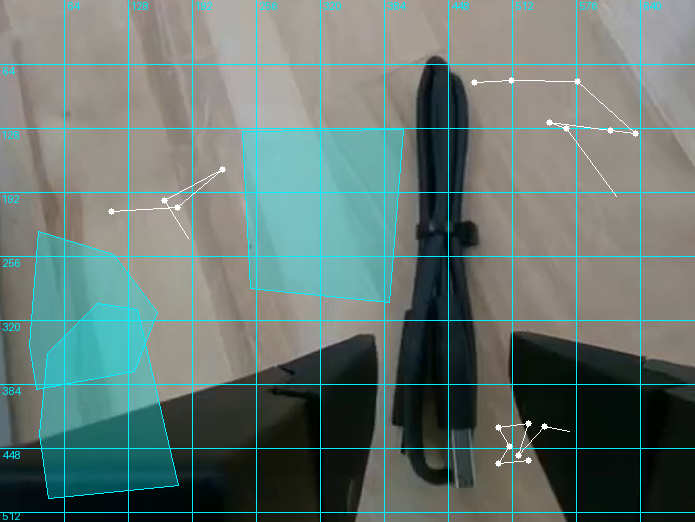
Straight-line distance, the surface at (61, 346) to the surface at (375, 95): 140 millimetres.
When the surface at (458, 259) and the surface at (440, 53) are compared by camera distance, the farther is the surface at (440, 53).
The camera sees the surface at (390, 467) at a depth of 144 millimetres.
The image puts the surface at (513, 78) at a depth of 169 millimetres.
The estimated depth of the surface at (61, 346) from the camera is 180 millimetres.
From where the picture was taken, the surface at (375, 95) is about 182 millimetres away.
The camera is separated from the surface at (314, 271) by 168 millimetres.
